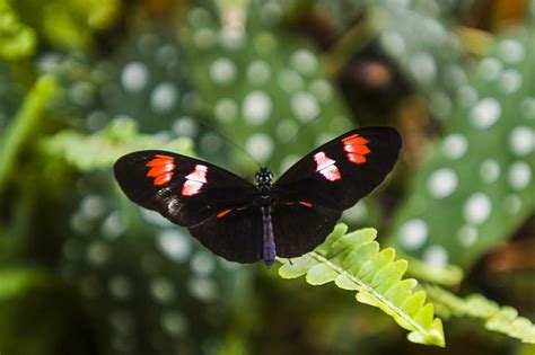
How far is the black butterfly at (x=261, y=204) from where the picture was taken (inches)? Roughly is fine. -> Approximately 12 in.
